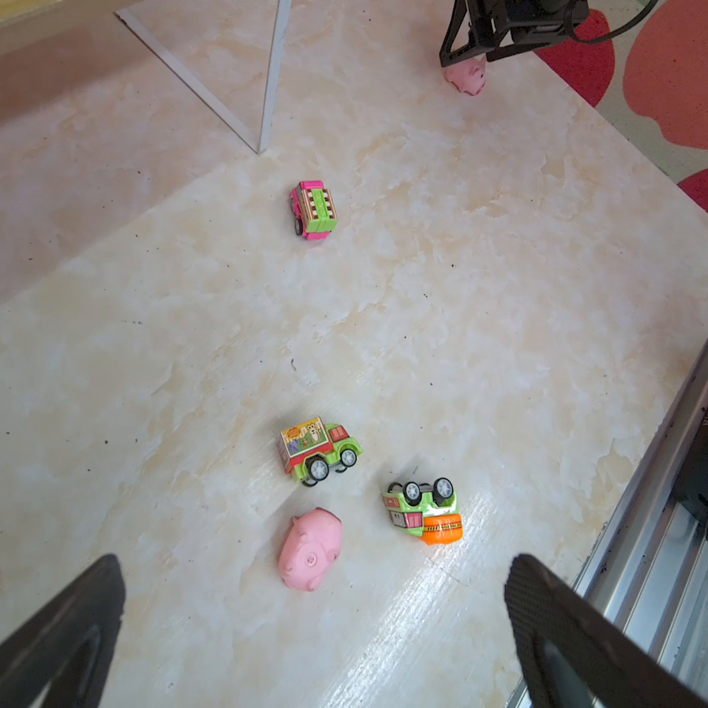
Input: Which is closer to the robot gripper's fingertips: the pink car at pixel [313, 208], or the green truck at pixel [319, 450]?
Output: the green truck
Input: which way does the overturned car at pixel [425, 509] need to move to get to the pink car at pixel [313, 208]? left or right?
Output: left
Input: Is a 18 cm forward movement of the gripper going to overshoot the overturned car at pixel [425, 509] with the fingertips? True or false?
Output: true
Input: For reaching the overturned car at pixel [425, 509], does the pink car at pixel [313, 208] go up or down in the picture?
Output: down
